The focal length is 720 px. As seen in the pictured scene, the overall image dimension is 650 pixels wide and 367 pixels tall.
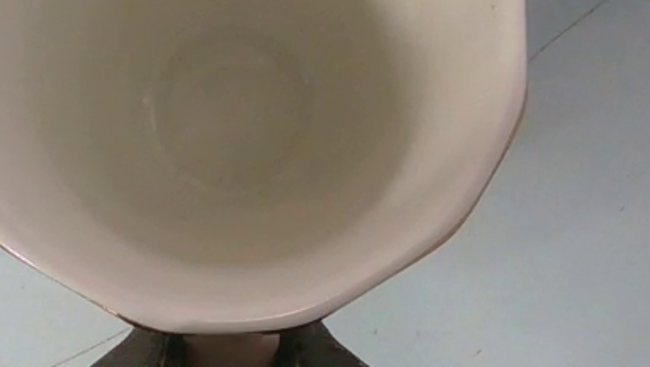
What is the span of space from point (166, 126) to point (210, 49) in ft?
0.062

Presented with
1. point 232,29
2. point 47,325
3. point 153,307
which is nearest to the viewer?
point 153,307

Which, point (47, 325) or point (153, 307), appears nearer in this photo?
point (153, 307)

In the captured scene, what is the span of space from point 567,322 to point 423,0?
13.4 cm

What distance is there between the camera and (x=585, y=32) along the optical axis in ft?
0.714

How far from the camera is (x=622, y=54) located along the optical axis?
218 mm

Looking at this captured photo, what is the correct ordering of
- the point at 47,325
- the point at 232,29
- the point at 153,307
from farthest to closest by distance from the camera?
the point at 47,325 > the point at 232,29 > the point at 153,307

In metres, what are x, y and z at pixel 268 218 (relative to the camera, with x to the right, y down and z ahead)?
(-0.011, 0.007, 0.138)

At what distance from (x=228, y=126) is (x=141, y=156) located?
0.022m

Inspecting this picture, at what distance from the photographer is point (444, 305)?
0.216 meters

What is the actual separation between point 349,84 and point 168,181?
0.043 meters

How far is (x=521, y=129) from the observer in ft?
0.712

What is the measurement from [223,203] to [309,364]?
6.2 cm

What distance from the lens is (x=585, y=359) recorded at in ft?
0.715

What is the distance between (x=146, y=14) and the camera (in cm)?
13.7

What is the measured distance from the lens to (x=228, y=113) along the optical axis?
0.158m

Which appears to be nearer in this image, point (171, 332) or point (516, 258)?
point (171, 332)

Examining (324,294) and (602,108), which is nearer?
(324,294)

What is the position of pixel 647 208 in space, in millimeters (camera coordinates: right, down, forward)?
(91, 8, 219)

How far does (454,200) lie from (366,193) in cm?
2.2

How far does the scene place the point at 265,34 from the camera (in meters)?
0.152

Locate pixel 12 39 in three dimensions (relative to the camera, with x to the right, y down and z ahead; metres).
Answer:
(-0.047, -0.022, 0.104)

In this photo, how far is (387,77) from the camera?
0.432 ft
